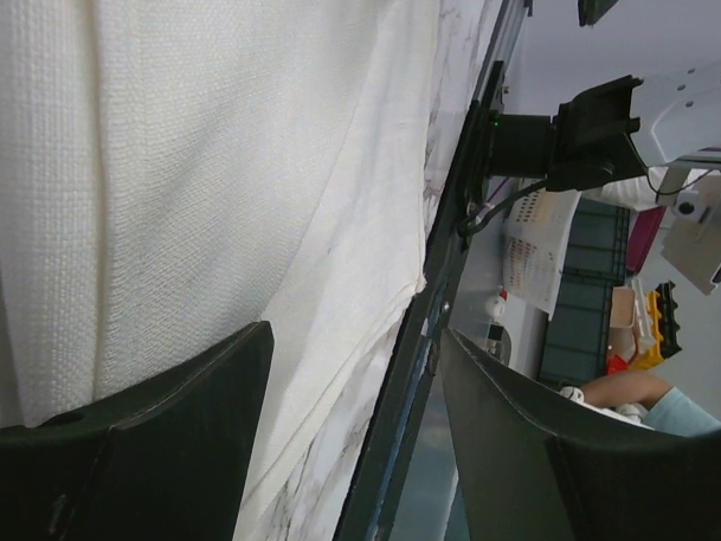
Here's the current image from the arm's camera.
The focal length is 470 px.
which nearer the surface at (x=342, y=365) or the surface at (x=520, y=502): surface at (x=520, y=502)
distance between the surface at (x=332, y=225) and the surface at (x=591, y=240) (meters): 2.764
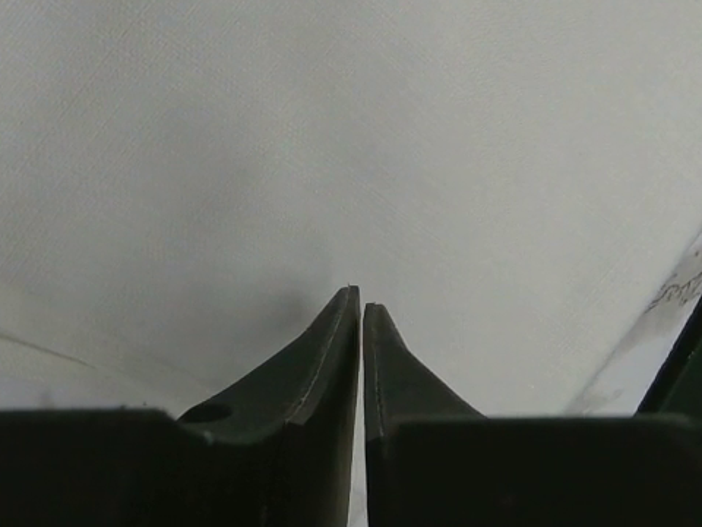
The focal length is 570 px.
which nearer the surface at (x=258, y=264) or the surface at (x=88, y=133): surface at (x=88, y=133)
distance between the surface at (x=363, y=94) and the surface at (x=258, y=264) (meters): 0.056
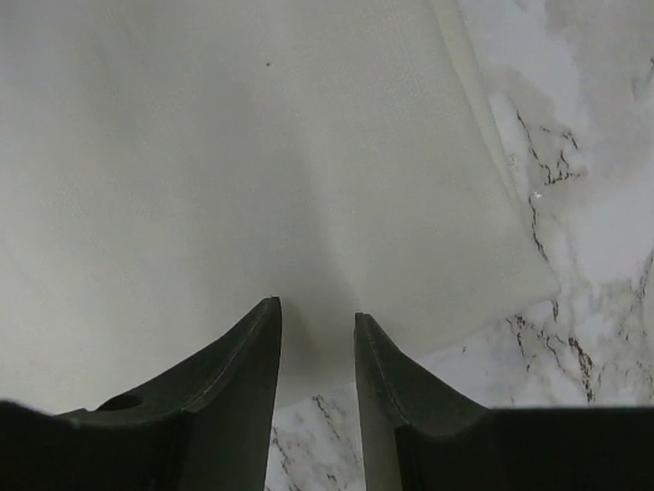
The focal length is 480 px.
which nearer the surface at (x=414, y=275) or the surface at (x=254, y=431): surface at (x=254, y=431)
distance between the surface at (x=59, y=69) and the surface at (x=336, y=436) (meters): 0.162
